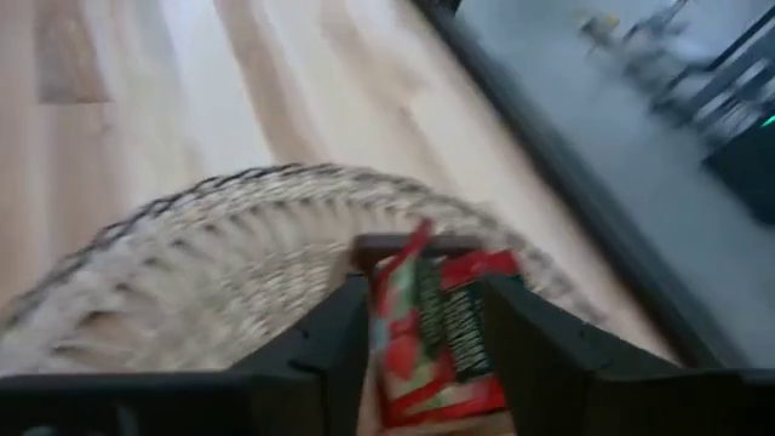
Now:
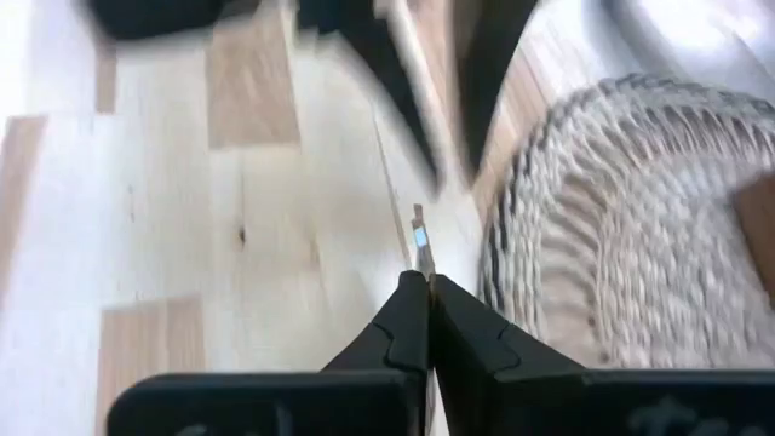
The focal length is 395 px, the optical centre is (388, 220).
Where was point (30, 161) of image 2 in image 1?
out of view
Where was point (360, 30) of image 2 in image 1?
moved
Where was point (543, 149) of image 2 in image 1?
[65, 284]
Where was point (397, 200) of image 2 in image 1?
out of view
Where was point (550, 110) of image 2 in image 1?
[111, 227]
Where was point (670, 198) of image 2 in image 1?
[243, 314]
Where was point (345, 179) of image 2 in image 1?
out of view
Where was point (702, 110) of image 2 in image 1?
[327, 197]
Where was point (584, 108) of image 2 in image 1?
[157, 218]
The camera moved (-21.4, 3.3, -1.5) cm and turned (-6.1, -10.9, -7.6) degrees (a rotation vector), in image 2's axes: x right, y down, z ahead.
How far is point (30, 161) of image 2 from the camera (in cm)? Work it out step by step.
In image 1: out of view, so can't triangulate
Estimated depth ≈ 17.8 cm
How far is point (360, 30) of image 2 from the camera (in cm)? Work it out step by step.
In image 1: it moved, so can't triangulate
Estimated depth ≈ 11.5 cm
